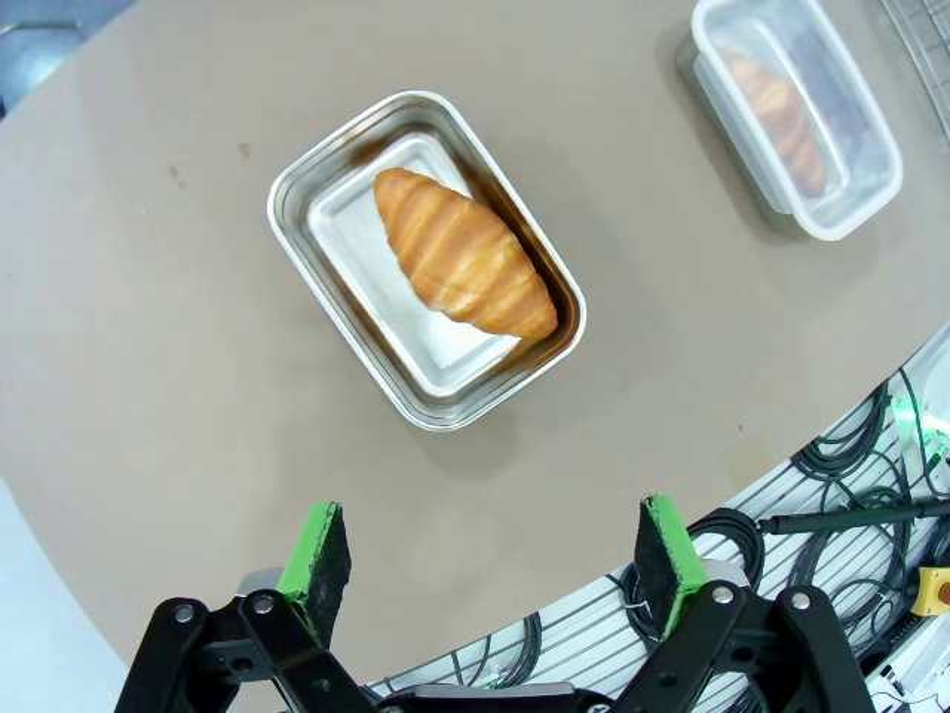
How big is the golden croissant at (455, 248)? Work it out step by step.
Real span ~ 12.3 cm
Edges: (404, 169), (509, 333)
Span in pixels = sqrt((509 - 404)**2 + (333 - 169)**2) = 195 px
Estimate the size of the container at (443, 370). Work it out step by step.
Real span ~ 19.1 cm
Edges: (337, 130), (517, 390)
Span in pixels = sqrt((517 - 337)**2 + (390 - 130)**2) = 316 px
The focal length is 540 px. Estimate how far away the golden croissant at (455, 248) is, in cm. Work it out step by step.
Depth = focal length * real span / span in pixels = 540 * 12.3 / 195 = 34.1 cm
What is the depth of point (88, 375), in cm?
35.1
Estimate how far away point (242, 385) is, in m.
0.360
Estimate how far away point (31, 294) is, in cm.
33.8
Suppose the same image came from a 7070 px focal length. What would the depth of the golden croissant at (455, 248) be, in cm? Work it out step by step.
Depth = focal length * real span / span in pixels = 7070 * 12.3 / 195 = 446.0 cm
